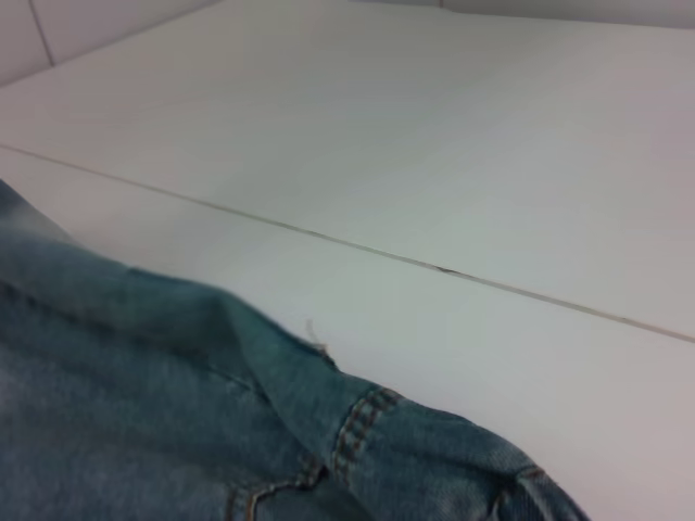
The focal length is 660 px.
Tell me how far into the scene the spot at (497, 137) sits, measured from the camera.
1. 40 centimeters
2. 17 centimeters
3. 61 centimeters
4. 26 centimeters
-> 3. 61 centimeters
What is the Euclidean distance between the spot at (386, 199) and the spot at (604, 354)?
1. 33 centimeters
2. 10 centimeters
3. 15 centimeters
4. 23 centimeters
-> 4. 23 centimeters
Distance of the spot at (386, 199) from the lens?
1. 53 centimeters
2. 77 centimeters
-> 1. 53 centimeters
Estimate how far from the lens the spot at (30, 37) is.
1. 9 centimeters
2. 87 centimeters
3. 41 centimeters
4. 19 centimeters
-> 2. 87 centimeters
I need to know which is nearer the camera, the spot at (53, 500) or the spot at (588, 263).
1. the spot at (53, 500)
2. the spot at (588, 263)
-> 1. the spot at (53, 500)
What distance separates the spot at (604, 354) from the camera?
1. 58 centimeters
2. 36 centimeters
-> 2. 36 centimeters
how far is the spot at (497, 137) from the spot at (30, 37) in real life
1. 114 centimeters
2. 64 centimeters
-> 2. 64 centimeters
